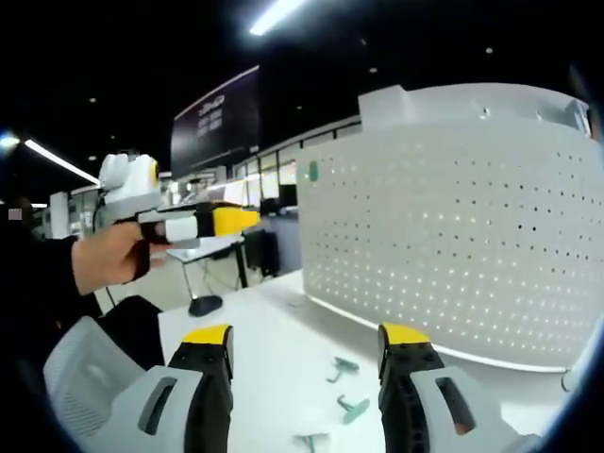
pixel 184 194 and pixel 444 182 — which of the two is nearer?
pixel 444 182

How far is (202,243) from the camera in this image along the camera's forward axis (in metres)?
0.736

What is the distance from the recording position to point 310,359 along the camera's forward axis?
29.0 centimetres

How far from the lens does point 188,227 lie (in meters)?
0.181

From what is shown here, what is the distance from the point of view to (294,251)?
2.519m

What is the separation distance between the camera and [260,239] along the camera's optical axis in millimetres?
2584

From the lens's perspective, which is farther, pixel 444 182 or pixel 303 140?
pixel 303 140

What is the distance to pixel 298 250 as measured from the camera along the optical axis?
2.484 m

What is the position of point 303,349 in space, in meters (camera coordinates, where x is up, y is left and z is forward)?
(-0.210, 0.003, 0.316)

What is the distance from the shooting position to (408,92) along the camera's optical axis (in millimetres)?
2048

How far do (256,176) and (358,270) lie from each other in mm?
5319

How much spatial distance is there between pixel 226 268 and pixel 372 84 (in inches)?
142.54

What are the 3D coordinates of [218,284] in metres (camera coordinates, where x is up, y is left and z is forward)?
(-0.701, 1.178, 2.481)

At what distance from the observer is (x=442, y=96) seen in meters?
1.707

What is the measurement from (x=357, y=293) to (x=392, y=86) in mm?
2979

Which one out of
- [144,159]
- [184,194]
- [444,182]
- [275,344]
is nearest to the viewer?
[144,159]

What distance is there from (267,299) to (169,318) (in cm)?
27.5

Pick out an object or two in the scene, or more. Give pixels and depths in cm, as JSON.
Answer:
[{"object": "white counter", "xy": [255, 350], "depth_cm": 31.3}]
